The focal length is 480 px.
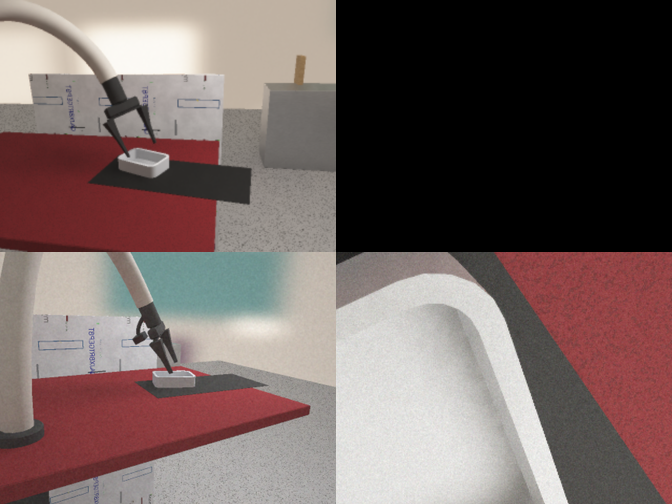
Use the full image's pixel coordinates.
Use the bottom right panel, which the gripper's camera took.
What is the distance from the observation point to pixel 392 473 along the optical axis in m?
0.17

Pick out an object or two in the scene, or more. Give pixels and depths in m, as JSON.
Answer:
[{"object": "tray", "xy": [363, 451], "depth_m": 0.164}]

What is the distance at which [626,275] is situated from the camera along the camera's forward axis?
0.17 metres

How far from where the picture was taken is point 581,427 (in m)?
0.20

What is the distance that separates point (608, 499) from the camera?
22.4 centimetres

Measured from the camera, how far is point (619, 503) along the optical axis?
22.8cm

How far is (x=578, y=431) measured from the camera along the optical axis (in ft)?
0.65

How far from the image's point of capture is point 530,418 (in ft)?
0.46
